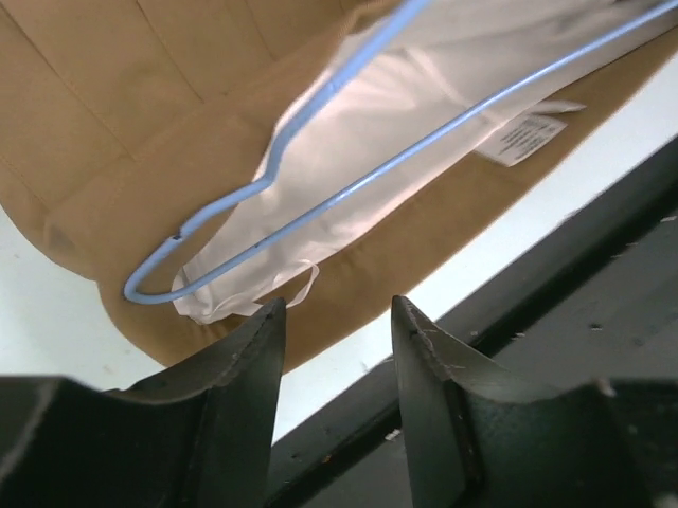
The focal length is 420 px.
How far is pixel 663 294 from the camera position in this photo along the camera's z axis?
0.29 metres

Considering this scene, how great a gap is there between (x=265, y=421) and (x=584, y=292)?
0.25 m

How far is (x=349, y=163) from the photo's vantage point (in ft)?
0.79

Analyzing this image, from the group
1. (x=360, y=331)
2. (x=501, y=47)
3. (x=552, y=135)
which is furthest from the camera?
(x=360, y=331)

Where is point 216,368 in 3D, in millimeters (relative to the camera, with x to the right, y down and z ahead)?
(-26, 23, 85)

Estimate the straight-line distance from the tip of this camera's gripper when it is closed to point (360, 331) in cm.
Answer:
11.4

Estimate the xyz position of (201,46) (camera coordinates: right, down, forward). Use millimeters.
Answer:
(-69, -104, 201)

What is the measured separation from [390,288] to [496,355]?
0.12 meters

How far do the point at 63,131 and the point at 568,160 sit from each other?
29.4 centimetres

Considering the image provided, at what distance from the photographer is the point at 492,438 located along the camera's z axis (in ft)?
0.17

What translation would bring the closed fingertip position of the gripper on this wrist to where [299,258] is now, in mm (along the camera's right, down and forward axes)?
(-22, -17, 75)

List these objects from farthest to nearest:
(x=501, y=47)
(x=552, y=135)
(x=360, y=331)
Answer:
(x=360, y=331)
(x=501, y=47)
(x=552, y=135)

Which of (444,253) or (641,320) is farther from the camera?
(641,320)

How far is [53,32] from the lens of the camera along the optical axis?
18.3cm

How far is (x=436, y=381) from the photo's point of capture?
0.267 feet

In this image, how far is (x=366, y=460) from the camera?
26.2 centimetres

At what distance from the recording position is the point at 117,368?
23.6 cm

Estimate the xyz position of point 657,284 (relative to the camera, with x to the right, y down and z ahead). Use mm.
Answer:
(219, 19, 286)

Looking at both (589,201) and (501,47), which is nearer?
(501,47)

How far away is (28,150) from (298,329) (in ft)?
0.49

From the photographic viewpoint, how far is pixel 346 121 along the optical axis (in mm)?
237

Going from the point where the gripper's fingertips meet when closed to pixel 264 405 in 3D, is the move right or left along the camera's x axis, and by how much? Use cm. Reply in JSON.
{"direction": "left", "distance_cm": 1.9}

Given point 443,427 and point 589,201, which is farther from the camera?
point 589,201

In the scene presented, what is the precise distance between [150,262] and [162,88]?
0.311 feet

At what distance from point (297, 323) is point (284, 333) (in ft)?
0.18

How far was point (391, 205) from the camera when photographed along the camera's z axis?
21.6 centimetres

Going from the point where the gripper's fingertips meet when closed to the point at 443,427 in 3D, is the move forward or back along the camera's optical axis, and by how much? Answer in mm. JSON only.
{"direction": "back", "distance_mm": 72}
